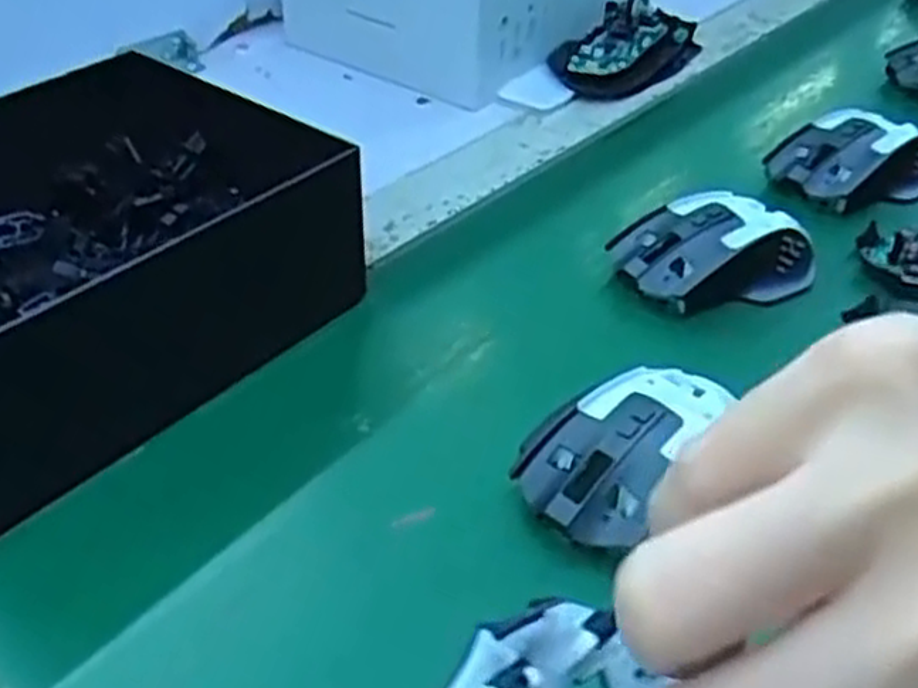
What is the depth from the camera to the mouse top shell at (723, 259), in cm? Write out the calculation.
Edges: (612, 263), (811, 241)
Real span across the line of sight ≈ 10.4 cm
Span in the image = √((811 - 612)² + (263 - 241)²) = 200 px
Focal length ≈ 1000 px
Depth = focal length · real span / span in the image = 1000 · 10.4 / 200 = 52.0 cm
